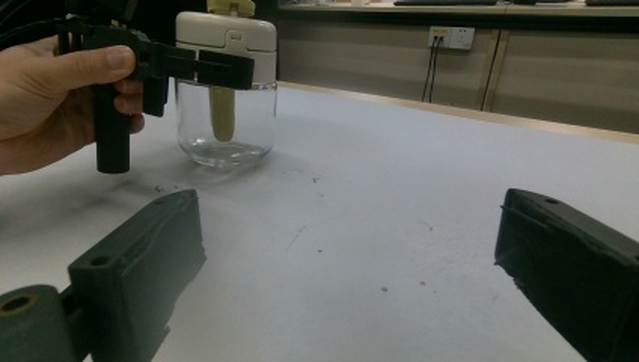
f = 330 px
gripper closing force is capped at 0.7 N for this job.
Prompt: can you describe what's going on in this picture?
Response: a hand on the left is holding a black gripper-like device next to a clear container with a cream-coloured top, on a white table. two dark gripper jaws are open in the foreground. there's a wall outlet with cables plugged in at the back.

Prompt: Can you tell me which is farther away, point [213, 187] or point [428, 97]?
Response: point [428, 97]

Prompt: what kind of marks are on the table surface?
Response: small dark specks and scuffs

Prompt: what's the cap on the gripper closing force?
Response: 0.7 N

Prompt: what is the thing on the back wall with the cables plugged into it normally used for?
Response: it's used to supply electrical power to plugged-in devices.

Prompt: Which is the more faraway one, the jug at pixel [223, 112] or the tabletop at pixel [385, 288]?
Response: jug

